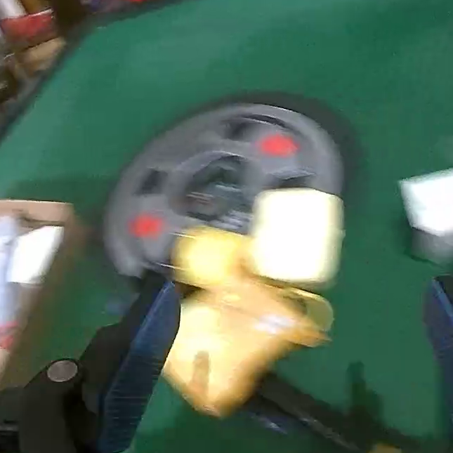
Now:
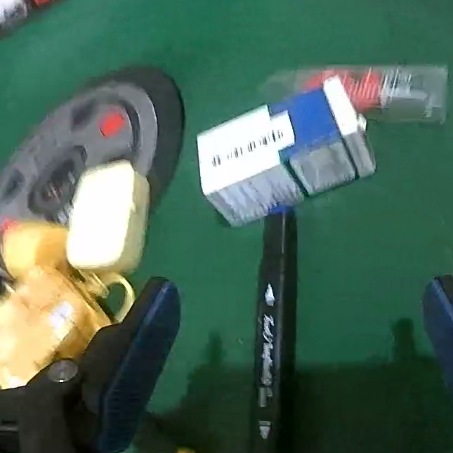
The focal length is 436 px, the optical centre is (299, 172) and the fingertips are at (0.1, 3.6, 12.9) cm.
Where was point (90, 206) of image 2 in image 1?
[281, 223]
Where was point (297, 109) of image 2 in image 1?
out of view
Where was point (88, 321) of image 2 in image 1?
[298, 332]
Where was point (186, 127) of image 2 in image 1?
[365, 167]
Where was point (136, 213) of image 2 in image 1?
[338, 238]
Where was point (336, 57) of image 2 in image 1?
out of view
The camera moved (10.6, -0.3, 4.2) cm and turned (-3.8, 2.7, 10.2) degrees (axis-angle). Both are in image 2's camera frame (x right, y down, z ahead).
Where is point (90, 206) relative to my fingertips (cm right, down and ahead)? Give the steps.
In image 1: (281, 223)
Lens distortion: too large to triangulate
Estimated depth ≈ 24.1 cm
Right of the camera ≈ -12.6 cm
Down from the camera ≈ 2.0 cm
From the fingertips = (right, down, depth) - fingertips = (-12.6, 2.0, 24.1) - (0.1, 3.6, 12.9) = (-12.7, -1.6, 11.2) cm
Would closing now pinch that exact spot? no
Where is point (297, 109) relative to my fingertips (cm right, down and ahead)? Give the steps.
In image 1: out of view, so can't triangulate
Estimated depth ≈ 20.6 cm
Right of the camera = (x - centre x) × depth / focal length = (297 - 299) × 20.6 / 436 = -0.1 cm
Down from the camera = (y - centre y) × depth / focal length = (109 - 172) × 20.6 / 436 = -3.0 cm
From the fingertips = (right, down, depth) - fingertips = (-0.1, -3.0, 20.6) - (0.1, 3.6, 12.9) = (-0.2, -6.6, 7.7) cm
Would closing now pinch that exact spot? no
